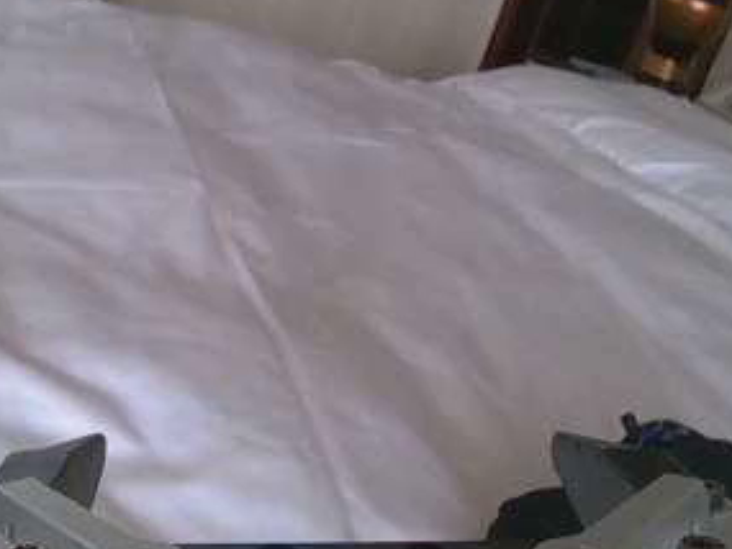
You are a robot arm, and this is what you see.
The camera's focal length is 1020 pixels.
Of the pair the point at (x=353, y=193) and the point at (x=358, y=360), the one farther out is the point at (x=353, y=193).
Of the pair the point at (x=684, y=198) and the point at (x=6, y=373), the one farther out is the point at (x=684, y=198).
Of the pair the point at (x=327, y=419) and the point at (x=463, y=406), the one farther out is the point at (x=463, y=406).
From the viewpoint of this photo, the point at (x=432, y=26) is 3822 millimeters away.
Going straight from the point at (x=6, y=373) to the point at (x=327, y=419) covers 167 millimeters.
